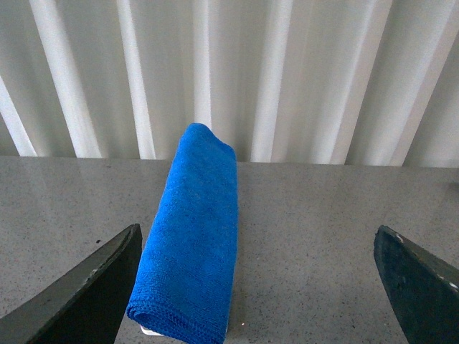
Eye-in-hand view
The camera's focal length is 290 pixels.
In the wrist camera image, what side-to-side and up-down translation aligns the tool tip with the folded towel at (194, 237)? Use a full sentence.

Depth aside, aligning with the folded towel at (194, 237) needs a move of 4.7cm left and 15.0cm down.

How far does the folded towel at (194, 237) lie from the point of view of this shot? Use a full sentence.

The distance from the camera to the folded towel at (194, 237) is 32.0cm.

